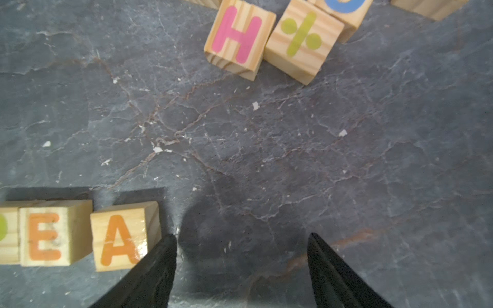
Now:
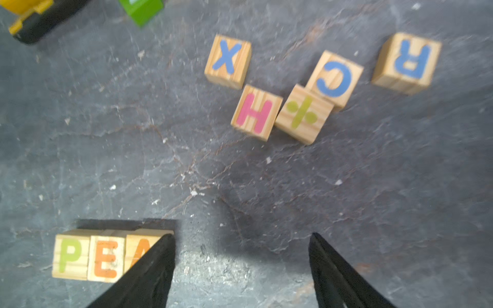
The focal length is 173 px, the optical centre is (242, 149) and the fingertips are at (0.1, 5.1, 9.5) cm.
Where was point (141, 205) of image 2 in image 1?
[86, 166]
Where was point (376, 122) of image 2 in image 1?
[393, 56]
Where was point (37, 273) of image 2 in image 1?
out of view
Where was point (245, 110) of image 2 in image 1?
[224, 30]
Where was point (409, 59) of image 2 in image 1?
out of view
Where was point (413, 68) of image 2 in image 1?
out of view
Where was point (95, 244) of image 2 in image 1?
[27, 219]
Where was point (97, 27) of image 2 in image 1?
out of view
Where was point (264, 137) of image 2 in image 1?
[249, 69]
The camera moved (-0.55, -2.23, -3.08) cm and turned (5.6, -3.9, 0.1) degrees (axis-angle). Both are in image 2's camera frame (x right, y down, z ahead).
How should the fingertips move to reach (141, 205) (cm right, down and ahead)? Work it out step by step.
In image 1: (86, 166)
Lens distortion: small
With the camera's turn undone = (86, 166) rotated by (-5.6, 3.9, -0.1) degrees = (104, 182)
Shift in x = 104 - 141 = -37 px
Pixels from centre = 104 - 242 = -138 px
Depth = (focal length * move right - pixels from centre * move ahead) / shift = (173 * (-0.55) - (-138) * (-3.08)) / (-37) = (-95.15 - 425.04) / (-37) = -520.19 / (-37) = 14.1 cm
Right of the camera ≈ -8.3 cm
Down from the camera ≈ 4.3 cm
From the fingertips = (right, down, depth) - fingertips = (-8.3, 4.3, 14.1) - (0.1, 5.1, 9.5) = (-8.4, -0.8, 4.6) cm
Between the fingers? no
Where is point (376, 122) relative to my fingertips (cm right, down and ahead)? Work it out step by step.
In image 1: (393, 56)
Lens distortion: small
With the camera's turn undone = (393, 56) rotated by (-5.6, 3.9, -0.1) degrees = (407, 71)
Shift in y = 71 - 122 = -51 px
Pixels from centre = 71 - 149 = -78 px
Depth = (focal length * move down - pixels from centre * move ahead) / shift = (173 * (-2.23) - (-78) * (-3.08)) / (-51) = (-385.79 - 240.24) / (-51) = -626.03 / (-51) = 12.3 cm
Right of the camera = (x - centre x) * depth / focal length = (376 - 242) * 12.3 / 173 = 9.5 cm
Down from the camera = (y - centre y) * depth / focal length = (122 - 149) * 12.3 / 173 = -1.9 cm
From the fingertips = (right, down, depth) - fingertips = (9.5, -1.9, 12.3) - (0.1, 5.1, 9.5) = (9.4, -7.0, 2.8) cm
Between the fingers? no
